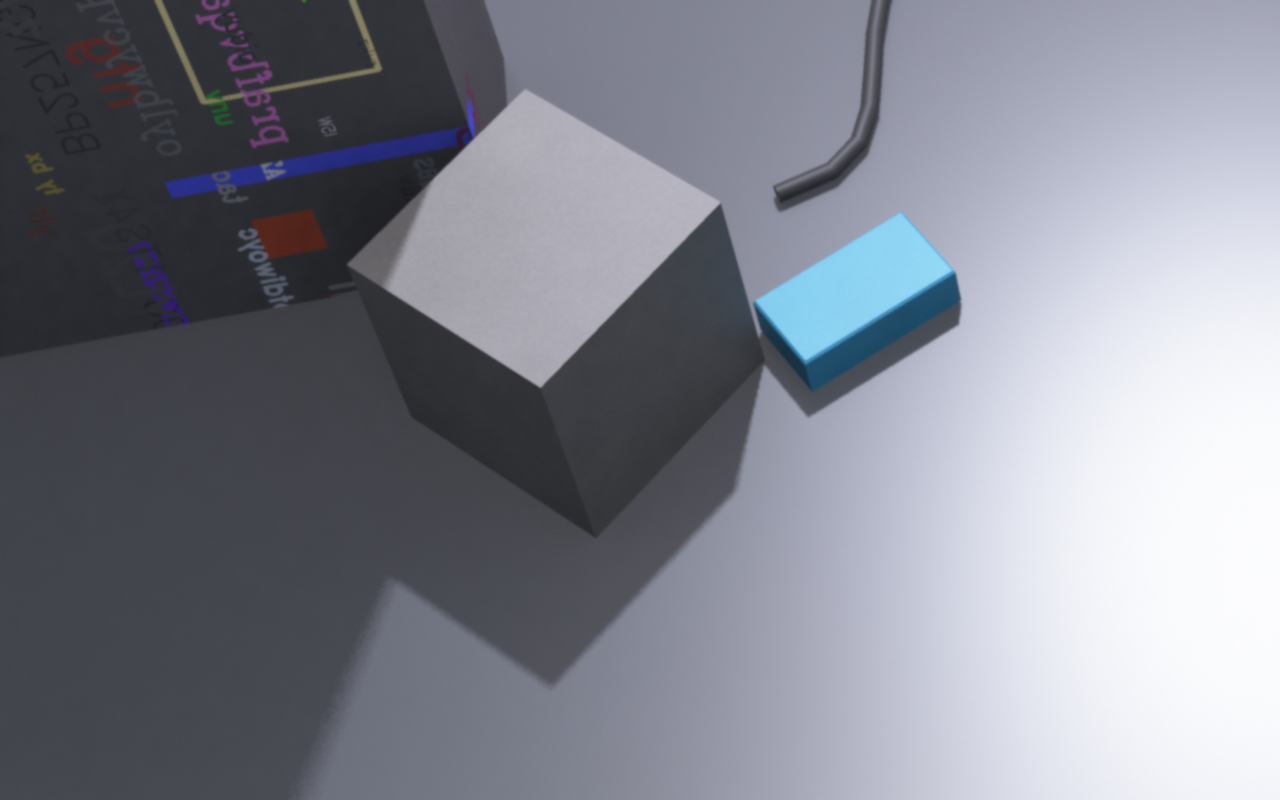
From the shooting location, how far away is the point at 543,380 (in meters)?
0.66

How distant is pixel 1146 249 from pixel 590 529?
122mm

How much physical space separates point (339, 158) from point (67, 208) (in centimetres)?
5.5

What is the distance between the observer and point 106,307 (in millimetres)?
745

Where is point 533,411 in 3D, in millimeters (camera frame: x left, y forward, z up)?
(19, 674, -2)

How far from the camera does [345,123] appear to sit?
705 millimetres

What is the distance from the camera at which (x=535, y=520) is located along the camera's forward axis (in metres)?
0.71

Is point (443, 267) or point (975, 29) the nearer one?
point (443, 267)

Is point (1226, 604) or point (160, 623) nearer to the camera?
point (1226, 604)

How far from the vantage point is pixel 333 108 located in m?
0.70

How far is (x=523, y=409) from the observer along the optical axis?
677 mm

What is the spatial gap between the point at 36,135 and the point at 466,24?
0.291 ft

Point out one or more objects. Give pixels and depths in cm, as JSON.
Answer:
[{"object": "cube", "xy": [560, 310], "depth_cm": 67.1}]

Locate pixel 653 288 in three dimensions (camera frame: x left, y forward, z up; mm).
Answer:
(-2, 675, 20)

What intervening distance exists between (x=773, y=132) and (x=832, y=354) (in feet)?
0.21

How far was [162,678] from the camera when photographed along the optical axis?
703 millimetres

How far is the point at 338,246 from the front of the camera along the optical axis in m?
0.73

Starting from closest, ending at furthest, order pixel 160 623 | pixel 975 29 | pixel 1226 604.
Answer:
pixel 1226 604 → pixel 160 623 → pixel 975 29
